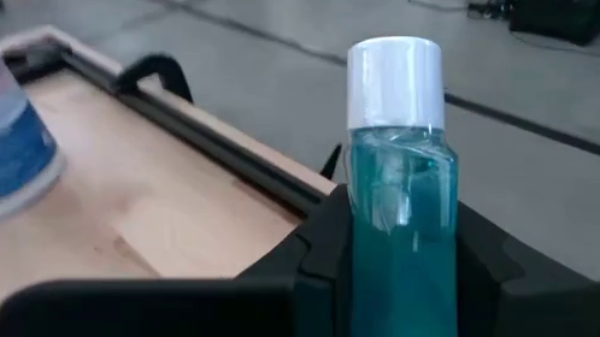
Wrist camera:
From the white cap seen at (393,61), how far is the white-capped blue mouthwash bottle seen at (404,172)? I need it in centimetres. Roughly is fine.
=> 3 centimetres
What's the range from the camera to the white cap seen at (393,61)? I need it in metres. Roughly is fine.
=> 0.10 metres
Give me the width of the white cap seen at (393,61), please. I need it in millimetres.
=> 24 millimetres
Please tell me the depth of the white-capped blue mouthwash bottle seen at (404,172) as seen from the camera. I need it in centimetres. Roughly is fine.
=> 8 centimetres
